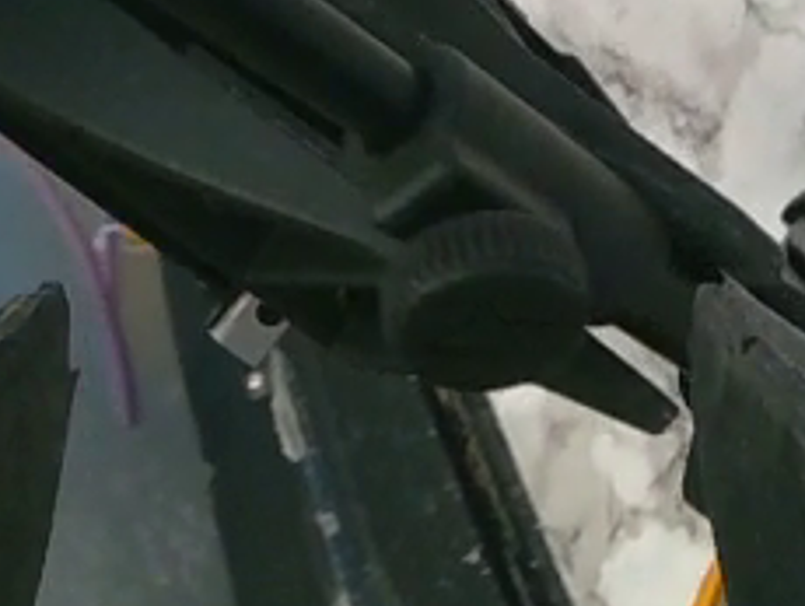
Estimate the small black knob at pixel x=484, y=299's real width, not how big it looks in the image. [inches] Number only. -> 0.8
Guess how far the small black knob at pixel x=484, y=299 is from the lens. [inches] Number only. -> 5.5
